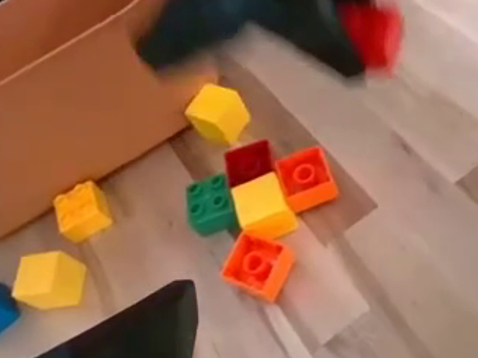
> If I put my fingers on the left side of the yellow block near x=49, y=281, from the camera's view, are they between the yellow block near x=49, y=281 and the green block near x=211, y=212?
no
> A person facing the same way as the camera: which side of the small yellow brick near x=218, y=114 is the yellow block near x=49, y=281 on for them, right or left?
left
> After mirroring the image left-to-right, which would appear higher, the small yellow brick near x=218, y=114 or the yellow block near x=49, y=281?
the small yellow brick
